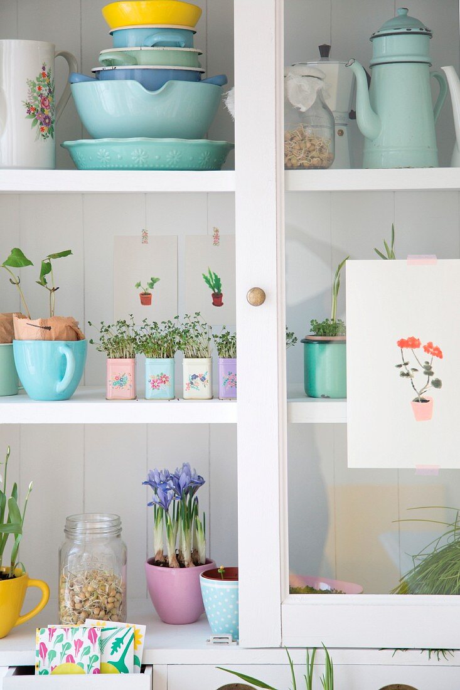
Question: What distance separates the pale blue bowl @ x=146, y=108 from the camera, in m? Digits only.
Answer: 1.785

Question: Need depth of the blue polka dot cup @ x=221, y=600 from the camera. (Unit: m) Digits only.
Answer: 1.767

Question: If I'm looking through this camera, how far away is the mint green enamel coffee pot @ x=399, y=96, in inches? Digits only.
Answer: 68.4

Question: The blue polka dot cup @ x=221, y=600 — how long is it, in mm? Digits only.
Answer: 104

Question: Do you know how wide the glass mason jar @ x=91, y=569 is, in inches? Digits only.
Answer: 4.1

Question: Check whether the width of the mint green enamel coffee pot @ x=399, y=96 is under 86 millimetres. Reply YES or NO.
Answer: NO

